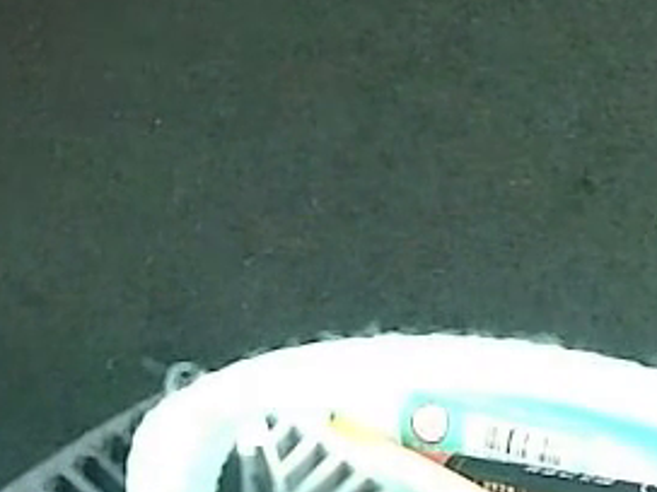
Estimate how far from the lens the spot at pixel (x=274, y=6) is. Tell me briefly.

0.302m, roughly.

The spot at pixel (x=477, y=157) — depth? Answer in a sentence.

The spot at pixel (x=477, y=157) sits about 0.286m away.

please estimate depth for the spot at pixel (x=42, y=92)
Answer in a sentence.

That's 0.308m.

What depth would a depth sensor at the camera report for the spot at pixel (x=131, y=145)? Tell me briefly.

Somewhere near 0.301m.

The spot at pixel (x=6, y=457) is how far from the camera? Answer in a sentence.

That's 0.292m.

